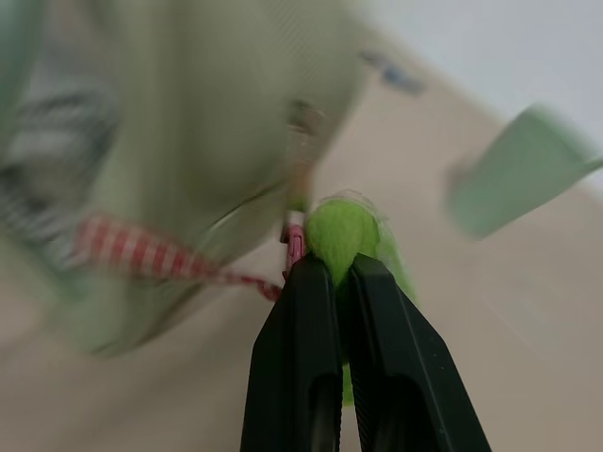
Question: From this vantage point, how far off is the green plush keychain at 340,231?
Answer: approx. 3.5 inches

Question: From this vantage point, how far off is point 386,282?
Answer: approx. 3.0 inches

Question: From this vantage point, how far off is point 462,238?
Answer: approx. 14.0 inches

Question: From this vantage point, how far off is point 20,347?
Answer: approx. 6.2 inches

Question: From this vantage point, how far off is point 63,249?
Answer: approx. 6.1 inches

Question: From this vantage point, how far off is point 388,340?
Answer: approx. 2.6 inches

